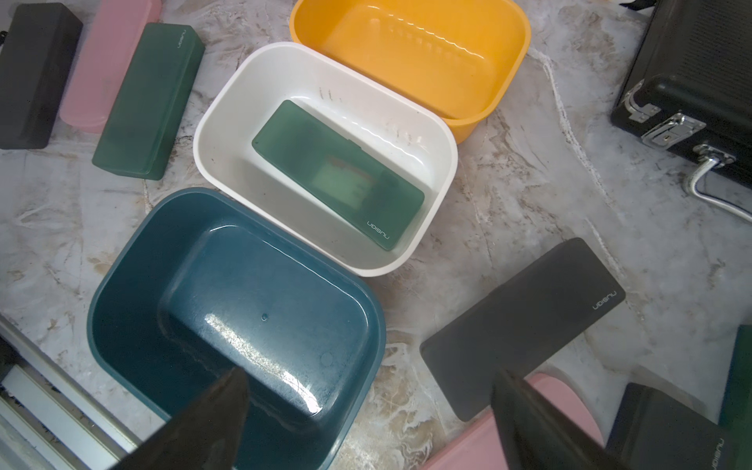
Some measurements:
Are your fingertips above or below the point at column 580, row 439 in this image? Above
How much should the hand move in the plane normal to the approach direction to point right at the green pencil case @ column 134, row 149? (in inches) Left by 10.9 inches and up by 1.3 inches
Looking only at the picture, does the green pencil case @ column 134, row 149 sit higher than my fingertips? Yes
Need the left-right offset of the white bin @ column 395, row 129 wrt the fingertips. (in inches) Right by 1.0 inches
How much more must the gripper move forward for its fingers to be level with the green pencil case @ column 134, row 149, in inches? Roughly 9.9 inches
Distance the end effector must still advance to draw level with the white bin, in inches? Roughly 9.8 inches
